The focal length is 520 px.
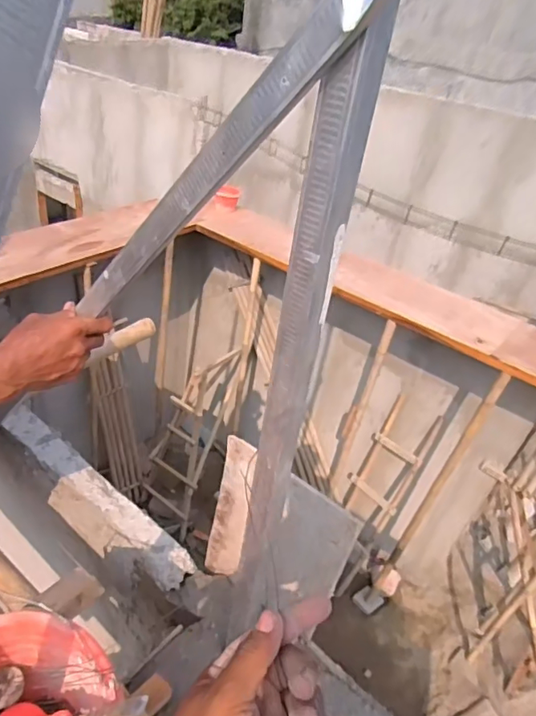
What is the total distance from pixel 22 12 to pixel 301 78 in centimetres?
24.0

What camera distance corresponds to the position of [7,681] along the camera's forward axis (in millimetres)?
567

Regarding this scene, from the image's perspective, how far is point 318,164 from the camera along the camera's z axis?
1.311ft

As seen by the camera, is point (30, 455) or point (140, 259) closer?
point (140, 259)

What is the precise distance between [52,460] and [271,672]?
88.5 cm

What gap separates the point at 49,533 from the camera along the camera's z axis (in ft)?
3.968

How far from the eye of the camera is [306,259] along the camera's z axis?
43.2 centimetres

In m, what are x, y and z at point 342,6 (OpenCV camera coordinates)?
(0.043, -0.209, 0.334)

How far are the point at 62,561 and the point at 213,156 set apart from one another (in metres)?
1.113

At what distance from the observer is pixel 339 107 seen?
1.234ft

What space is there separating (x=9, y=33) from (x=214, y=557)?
3.033 ft

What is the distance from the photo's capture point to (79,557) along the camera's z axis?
1.088 metres

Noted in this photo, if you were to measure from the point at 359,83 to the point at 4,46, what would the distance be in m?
0.261

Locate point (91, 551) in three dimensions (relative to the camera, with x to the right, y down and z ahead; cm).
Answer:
(-37.4, 41.1, 103.5)

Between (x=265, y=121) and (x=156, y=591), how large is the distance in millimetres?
873

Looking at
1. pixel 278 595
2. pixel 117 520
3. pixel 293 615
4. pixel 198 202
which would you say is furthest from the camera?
pixel 117 520

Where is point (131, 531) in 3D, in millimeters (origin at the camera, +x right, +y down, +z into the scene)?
(-267, 341, 968)

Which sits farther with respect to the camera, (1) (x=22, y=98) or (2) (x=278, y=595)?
(2) (x=278, y=595)

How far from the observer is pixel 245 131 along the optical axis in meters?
0.408

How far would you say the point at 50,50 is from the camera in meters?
0.173

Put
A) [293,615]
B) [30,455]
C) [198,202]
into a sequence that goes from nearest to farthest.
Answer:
[293,615] → [198,202] → [30,455]

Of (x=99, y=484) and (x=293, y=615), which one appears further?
(x=99, y=484)

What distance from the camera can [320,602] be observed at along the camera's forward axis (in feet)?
1.097
